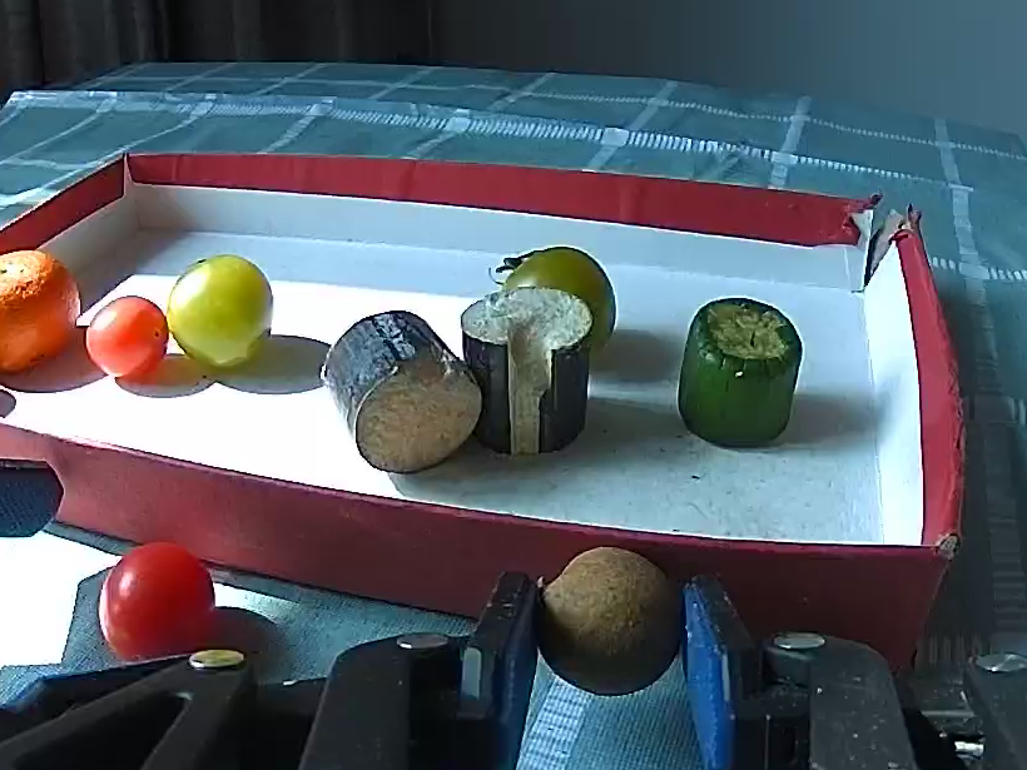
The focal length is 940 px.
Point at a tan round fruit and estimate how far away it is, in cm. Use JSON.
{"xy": [606, 631], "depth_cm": 13.3}
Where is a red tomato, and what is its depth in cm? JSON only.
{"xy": [154, 609], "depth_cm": 17.0}
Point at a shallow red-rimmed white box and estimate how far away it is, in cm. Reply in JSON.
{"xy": [663, 496], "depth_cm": 23.6}
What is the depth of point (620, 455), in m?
0.249
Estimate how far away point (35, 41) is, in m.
0.829
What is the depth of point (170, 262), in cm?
34.4
